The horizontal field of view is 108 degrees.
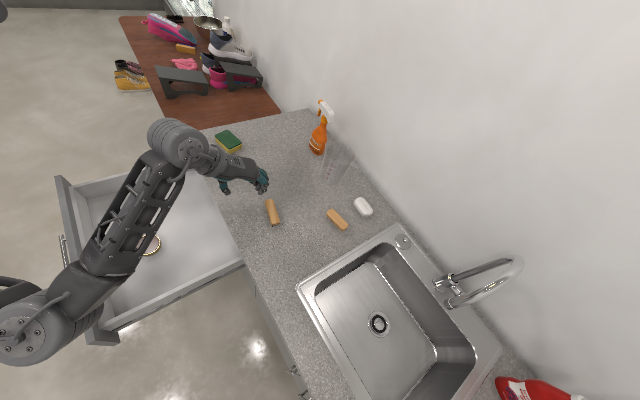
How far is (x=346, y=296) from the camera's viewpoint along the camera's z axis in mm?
915

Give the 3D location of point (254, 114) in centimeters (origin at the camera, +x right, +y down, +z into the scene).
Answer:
(-37.8, -49.3, 134.3)

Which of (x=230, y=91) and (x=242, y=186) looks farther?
(x=230, y=91)

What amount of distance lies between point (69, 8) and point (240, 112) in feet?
10.703

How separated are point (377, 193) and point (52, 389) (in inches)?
69.71

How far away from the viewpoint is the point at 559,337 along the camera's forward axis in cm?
64.9

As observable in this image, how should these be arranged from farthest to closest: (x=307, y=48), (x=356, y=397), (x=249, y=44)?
1. (x=249, y=44)
2. (x=307, y=48)
3. (x=356, y=397)

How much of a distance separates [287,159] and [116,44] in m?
2.997

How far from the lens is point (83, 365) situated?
3.814 ft

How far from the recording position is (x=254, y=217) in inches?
32.28

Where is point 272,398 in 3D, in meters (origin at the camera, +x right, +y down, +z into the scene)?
(-0.257, 1.076, 1.262)

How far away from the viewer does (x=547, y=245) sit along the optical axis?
1.950 feet

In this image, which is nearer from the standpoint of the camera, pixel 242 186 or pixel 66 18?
pixel 242 186

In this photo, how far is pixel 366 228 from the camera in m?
0.905

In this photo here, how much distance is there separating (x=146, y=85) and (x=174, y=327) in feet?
7.251

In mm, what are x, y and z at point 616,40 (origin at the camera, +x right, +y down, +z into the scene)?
(516, -278, 406)

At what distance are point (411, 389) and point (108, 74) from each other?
336.3cm

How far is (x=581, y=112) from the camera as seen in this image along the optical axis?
1.535 feet

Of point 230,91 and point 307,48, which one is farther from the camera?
point 230,91

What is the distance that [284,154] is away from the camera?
3.327 feet

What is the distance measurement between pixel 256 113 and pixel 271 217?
813 mm

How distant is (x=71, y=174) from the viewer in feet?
5.451

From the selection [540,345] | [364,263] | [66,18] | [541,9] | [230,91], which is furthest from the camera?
[66,18]
